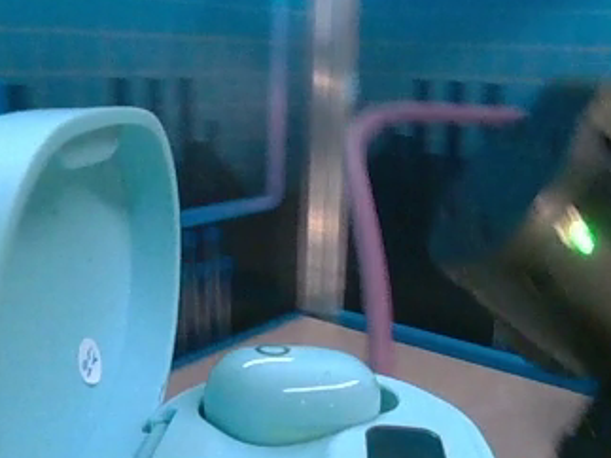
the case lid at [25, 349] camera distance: 7 cm.
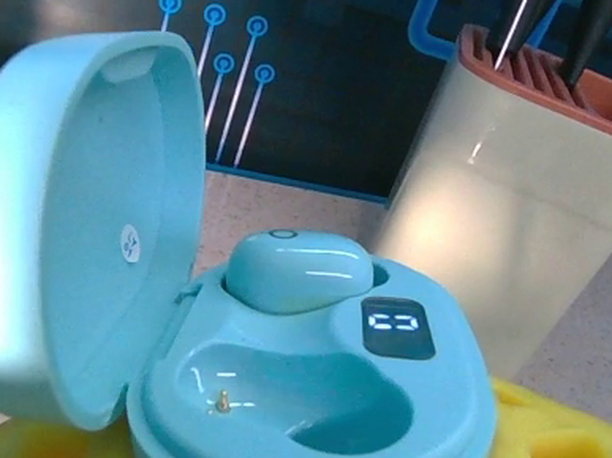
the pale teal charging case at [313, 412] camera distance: 7 cm.
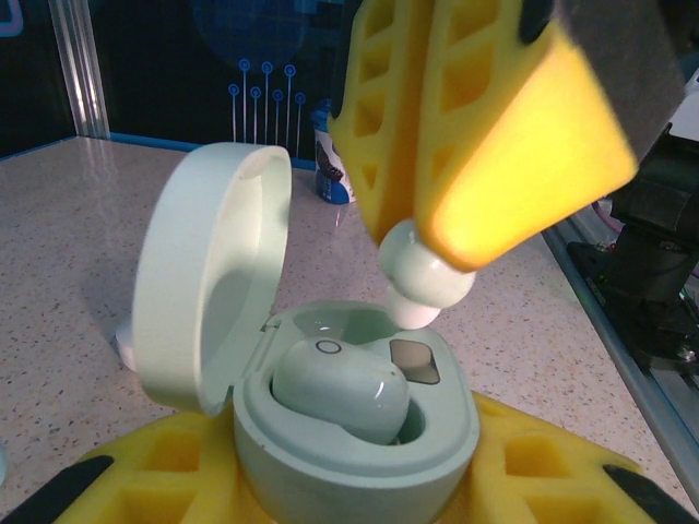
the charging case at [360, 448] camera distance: 5 cm.
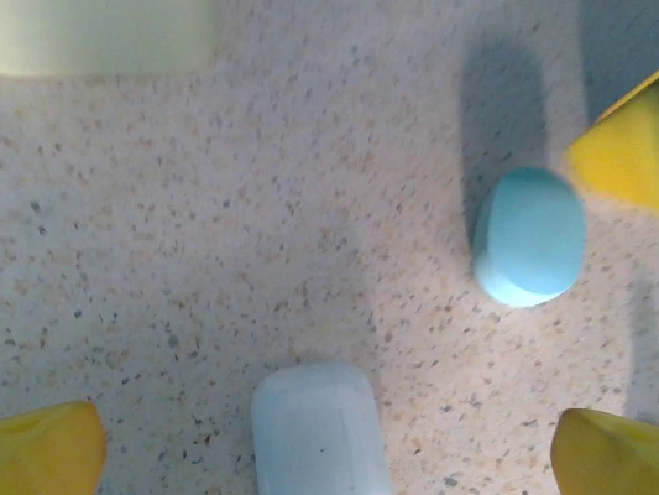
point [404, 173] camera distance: 23 cm.
